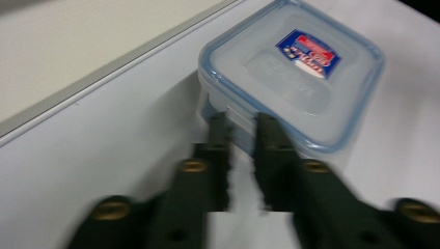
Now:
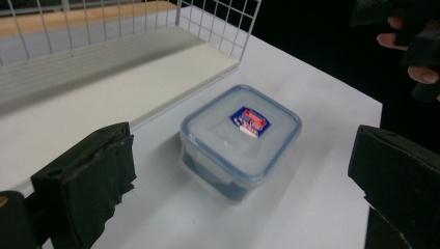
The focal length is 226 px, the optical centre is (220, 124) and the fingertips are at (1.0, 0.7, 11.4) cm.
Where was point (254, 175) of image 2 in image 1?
[326, 143]
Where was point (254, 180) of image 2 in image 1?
[326, 150]
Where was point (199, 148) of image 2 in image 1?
[231, 94]
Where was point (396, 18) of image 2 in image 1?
out of view
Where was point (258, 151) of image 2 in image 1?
[329, 102]
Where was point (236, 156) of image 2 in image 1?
[293, 108]
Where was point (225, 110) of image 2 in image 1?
[268, 35]
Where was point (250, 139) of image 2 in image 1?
[313, 81]
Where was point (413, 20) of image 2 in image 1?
out of view
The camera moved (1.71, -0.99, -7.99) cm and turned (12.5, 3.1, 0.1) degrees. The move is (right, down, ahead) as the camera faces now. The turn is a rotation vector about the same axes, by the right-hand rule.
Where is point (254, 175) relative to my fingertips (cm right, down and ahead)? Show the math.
Same point in image 1: (326, 143)
Lens distortion: small
With the camera's turn undone = (326, 143) rotated by (-12.5, -3.1, -0.1) degrees = (316, 193)
Disparity in x = 316 − 254 = 62 px
Pixels from centre = 316 − 220 = 96 px
Depth = (focal length × move right − pixels from centre × move ahead) ÷ disparity = (226 × 1.71 − 96 × (-7.99)) ÷ 62 = (386.46 − (-767.04)) ÷ 62 = 1153.5 ÷ 62 = 18.6 cm
Right of the camera = (x − centre x) × depth ÷ focal length = (254 − 220) × 18.6 ÷ 226 = 2.8 cm
Down from the camera = (y − centre y) × depth ÷ focal length = (175 − 124) × 18.6 ÷ 226 = 4.2 cm
Offset = (right, down, depth) − fingertips = (2.8, 4.2, 18.6) − (1.0, 0.7, 11.4) = (1.8, 3.5, 7.2) cm
Between the fingers? no
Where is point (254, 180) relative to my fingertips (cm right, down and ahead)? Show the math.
Same point in image 1: (326, 150)
Lens distortion: small
With the camera's turn undone = (326, 150) rotated by (-12.5, -3.1, -0.1) degrees = (316, 201)
Disparity in x = 316 − 254 = 62 px
Pixels from centre = 316 − 220 = 96 px
Depth = (focal length × move right − pixels from centre × move ahead) ÷ disparity = (226 × 1.71 − 96 × (-7.99)) ÷ 62 = (386.46 − (-767.04)) ÷ 62 = 1153.5 ÷ 62 = 18.6 cm
Right of the camera = (x − centre x) × depth ÷ focal length = (254 − 220) × 18.6 ÷ 226 = 2.8 cm
Down from the camera = (y − centre y) × depth ÷ focal length = (180 − 124) × 18.6 ÷ 226 = 4.6 cm
Offset = (right, down, depth) − fingertips = (2.8, 4.6, 18.6) − (1.0, 0.7, 11.4) = (1.8, 3.9, 7.2) cm
Between the fingers? no
